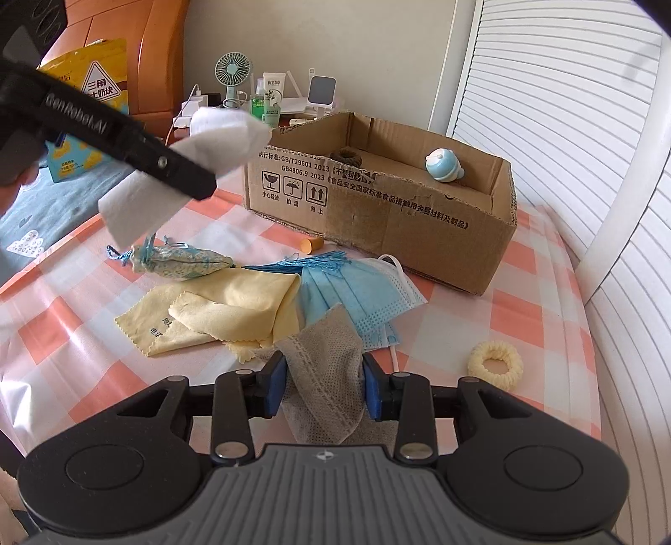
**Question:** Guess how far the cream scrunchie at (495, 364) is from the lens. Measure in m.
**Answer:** ~0.198 m

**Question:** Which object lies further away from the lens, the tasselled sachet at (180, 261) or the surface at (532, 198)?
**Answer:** The surface at (532, 198)

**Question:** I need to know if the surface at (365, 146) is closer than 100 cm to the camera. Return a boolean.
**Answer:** True

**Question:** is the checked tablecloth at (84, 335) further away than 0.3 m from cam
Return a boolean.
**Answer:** False

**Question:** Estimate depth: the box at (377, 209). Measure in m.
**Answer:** ~0.246 m

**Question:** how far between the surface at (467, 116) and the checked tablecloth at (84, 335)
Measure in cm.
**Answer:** ~99.8 cm

